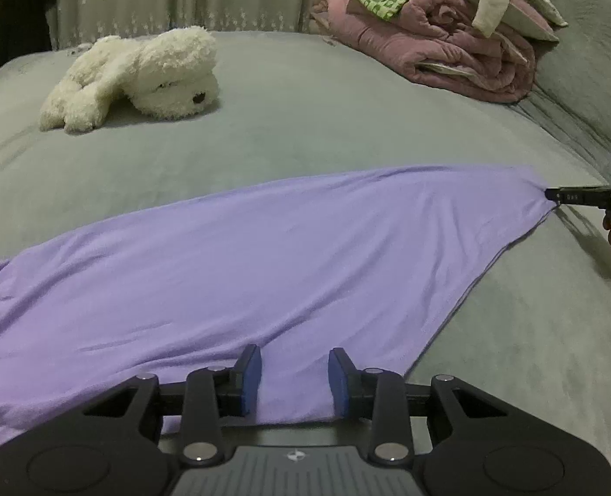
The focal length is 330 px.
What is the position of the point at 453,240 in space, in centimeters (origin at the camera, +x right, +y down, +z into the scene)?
(12.5, -0.8, 25.7)

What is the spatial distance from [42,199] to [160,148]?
13.3cm

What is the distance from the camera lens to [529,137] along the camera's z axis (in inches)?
25.41

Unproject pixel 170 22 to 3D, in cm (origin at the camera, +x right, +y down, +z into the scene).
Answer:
(-88.7, -156.5, 168.7)

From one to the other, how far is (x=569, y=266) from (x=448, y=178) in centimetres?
18.0

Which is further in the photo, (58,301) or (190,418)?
(58,301)

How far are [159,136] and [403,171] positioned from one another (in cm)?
26.8

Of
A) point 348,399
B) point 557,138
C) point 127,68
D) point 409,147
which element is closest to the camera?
point 348,399

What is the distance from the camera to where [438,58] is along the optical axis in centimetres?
72.3

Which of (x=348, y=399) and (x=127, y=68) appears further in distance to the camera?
(x=127, y=68)

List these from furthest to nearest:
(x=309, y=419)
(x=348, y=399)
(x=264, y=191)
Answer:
(x=264, y=191), (x=309, y=419), (x=348, y=399)

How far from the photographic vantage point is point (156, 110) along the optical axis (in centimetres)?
35.1

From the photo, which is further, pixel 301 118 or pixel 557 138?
pixel 557 138

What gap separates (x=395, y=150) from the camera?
37.9 cm

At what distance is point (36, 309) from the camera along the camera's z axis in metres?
0.139

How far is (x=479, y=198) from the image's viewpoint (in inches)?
12.79

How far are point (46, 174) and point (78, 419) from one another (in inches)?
12.23

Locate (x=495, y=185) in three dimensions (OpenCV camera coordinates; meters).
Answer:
(0.242, -0.084, 0.361)

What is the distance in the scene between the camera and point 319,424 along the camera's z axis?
140 mm

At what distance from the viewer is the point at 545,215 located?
1.162ft

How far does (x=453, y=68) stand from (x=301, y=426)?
94.9cm

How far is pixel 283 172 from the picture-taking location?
0.972 ft

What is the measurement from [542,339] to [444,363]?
107mm
